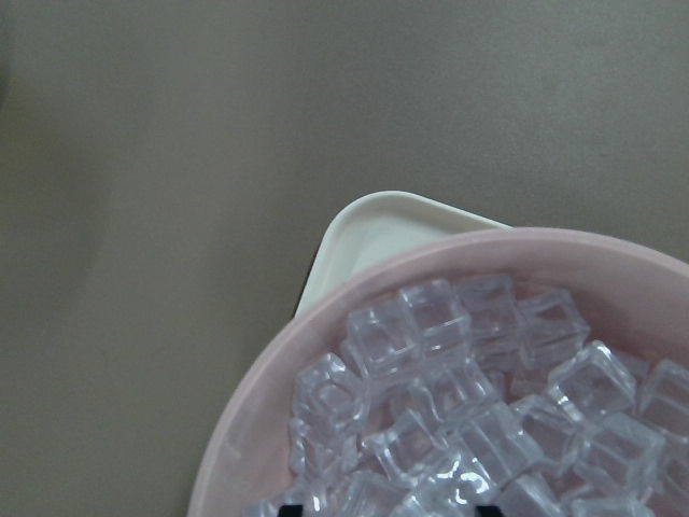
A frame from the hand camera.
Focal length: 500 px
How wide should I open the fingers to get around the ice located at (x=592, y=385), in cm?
I'd estimate 2.6 cm.
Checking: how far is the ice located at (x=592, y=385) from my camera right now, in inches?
Roughly 7.1 in.
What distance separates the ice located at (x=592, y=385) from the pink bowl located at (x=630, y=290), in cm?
Around 3.9 cm.
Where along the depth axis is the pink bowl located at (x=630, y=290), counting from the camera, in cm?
16.6 cm or so.
